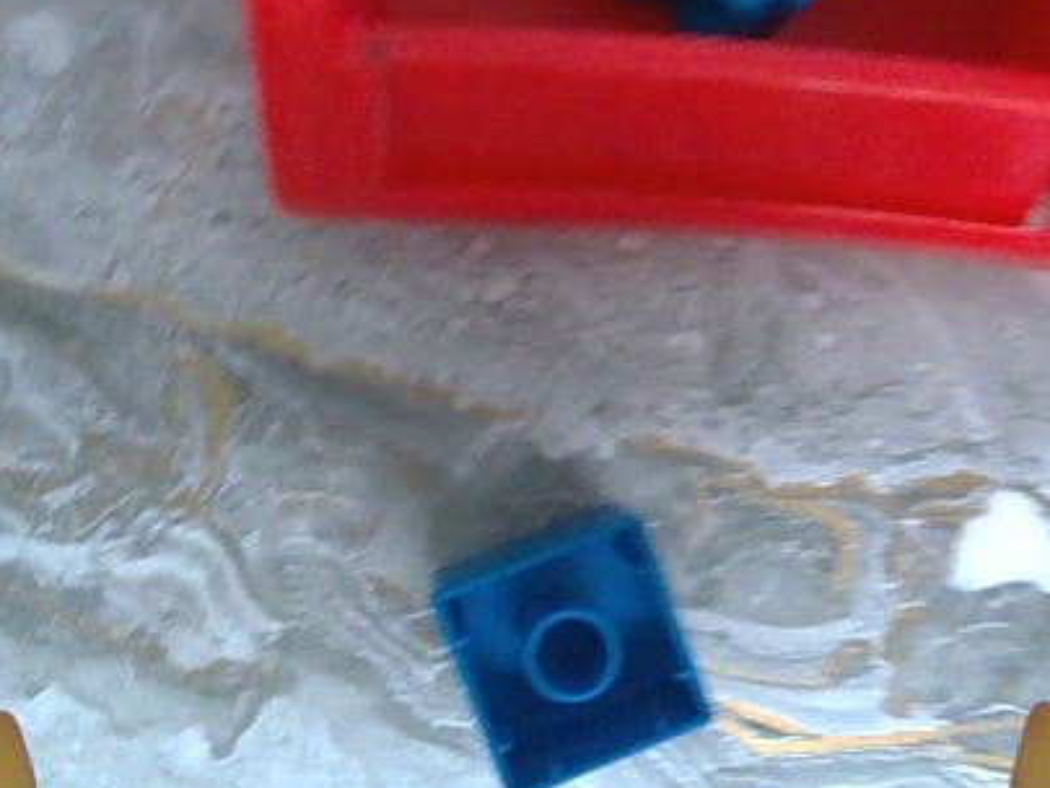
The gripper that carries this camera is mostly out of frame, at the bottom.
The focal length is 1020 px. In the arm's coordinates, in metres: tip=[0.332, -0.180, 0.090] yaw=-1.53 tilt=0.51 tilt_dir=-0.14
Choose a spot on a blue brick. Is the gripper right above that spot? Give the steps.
Blue brick: at (569, 651)
Spot straight below the gripper: (478, 642)
Offset right in the picture ≈ 0.013 m
Offset up in the picture ≈ -0.001 m
Picture right, in the arm's axes = (cos(yaw), sin(yaw)) = (cos(-1.53), sin(-1.53)) = (0.041, -0.999)
Picture up, in the arm's axes = (-sin(yaw), cos(yaw)) = (0.999, 0.041)
Move = offset right * picture right + offset up * picture up = 0.013 * (0.041, -0.999) + (-0.001) * (0.999, 0.041) = (0.000, -0.013) m
Goal = tip + move = (0.332, -0.180) + (0.000, -0.013) = (0.332, -0.193) m
Length of the move = sqrt(0.000^2 + (-0.013)^2) = 0.013 m
Lined up (within 0.02 m)? 0.013 < 0.02, so yes
